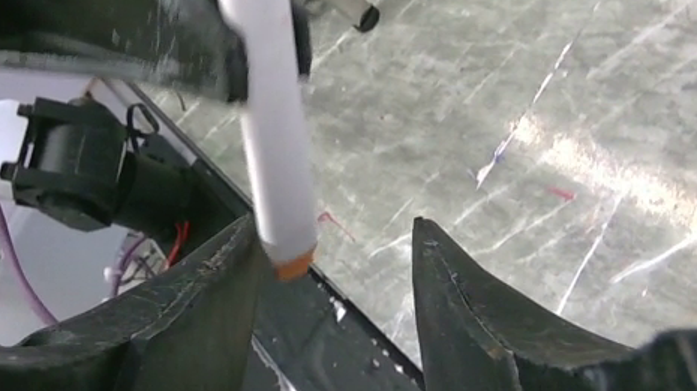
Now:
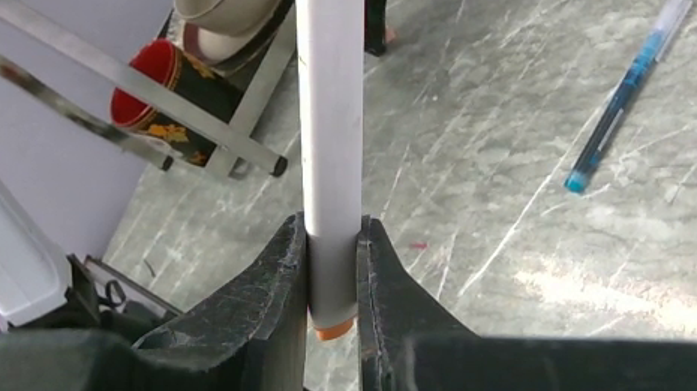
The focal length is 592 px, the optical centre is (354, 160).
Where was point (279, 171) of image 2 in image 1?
[367, 25]
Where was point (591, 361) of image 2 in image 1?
on the gripper
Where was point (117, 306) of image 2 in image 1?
[139, 136]
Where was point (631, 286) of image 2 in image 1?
out of view
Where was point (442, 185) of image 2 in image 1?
[614, 119]
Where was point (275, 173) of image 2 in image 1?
[360, 26]
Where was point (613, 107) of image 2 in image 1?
out of view
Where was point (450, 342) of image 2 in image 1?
on the gripper
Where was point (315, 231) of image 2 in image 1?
moved
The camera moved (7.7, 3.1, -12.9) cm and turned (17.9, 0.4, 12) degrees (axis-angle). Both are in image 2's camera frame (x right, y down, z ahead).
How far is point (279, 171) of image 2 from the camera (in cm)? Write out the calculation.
In image 1: (367, 25)
Lens distortion: small
With the camera's turn undone = (367, 25) rotated by (-17.9, -0.4, -12) degrees = (354, 212)
Parallax in x = 354 - 279 = 75 px
Pixels from centre = 354 - 354 = 0 px
Depth = (focal length * move right - pixels from centre * move ahead) / parallax = (592 * 7.7 - 0 * (-12.9)) / 75 = (4558.4 - 0) / 75 = 4558.4 / 75 = 60.8 cm
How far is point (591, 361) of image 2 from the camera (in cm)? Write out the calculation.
In image 1: it moves with the camera, so can't triangulate
Estimated depth ≈ 3.3 cm
